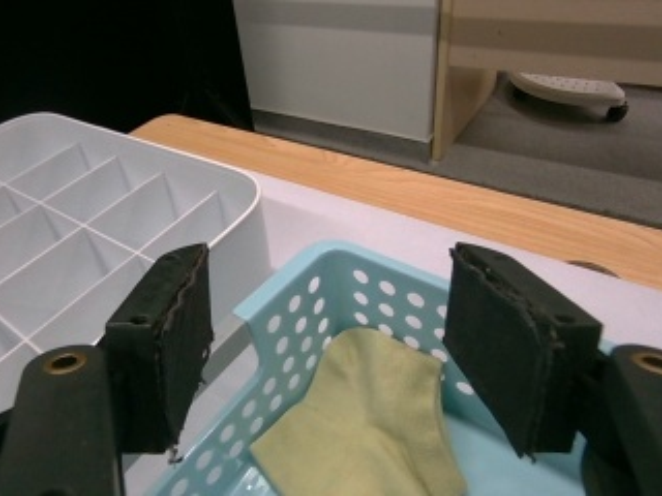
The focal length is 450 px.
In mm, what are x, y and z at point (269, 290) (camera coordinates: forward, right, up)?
(207, -29, -20)

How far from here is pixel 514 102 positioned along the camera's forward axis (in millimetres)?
1780

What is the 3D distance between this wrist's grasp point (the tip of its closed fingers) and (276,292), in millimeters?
98

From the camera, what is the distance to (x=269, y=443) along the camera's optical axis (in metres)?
0.22

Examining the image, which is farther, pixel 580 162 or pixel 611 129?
pixel 611 129

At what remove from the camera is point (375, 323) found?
0.24 metres

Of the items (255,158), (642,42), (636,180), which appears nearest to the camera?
(255,158)

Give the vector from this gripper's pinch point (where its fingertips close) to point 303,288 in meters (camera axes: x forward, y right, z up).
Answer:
(0.107, -0.013, -0.013)

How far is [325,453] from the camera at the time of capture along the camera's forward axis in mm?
221

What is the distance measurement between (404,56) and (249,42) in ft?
1.84

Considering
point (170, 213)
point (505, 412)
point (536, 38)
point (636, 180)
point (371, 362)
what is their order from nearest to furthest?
point (505, 412) < point (371, 362) < point (170, 213) < point (536, 38) < point (636, 180)

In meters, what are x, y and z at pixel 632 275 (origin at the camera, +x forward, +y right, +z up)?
(0.330, 0.209, -0.019)

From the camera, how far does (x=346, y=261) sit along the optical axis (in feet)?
0.74

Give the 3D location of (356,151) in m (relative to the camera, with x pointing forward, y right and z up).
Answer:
(1.605, 0.088, 0.341)

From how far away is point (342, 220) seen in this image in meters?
0.38

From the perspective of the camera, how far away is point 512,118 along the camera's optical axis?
66.30 inches

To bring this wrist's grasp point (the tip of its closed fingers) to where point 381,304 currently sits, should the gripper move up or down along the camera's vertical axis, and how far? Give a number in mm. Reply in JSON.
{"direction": "down", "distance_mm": 22}

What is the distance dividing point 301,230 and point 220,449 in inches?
7.86

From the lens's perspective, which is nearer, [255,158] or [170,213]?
[170,213]

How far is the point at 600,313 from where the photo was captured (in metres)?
0.29

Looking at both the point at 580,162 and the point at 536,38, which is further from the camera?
the point at 580,162

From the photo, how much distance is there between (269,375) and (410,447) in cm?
7.3

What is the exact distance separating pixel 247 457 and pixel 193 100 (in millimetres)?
1442

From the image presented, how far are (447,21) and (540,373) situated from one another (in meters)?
1.37

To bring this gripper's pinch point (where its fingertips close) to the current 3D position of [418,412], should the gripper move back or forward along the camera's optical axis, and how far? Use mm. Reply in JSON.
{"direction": "forward", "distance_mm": 103}

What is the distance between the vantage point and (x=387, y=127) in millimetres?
1533

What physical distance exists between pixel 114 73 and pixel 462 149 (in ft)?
3.64
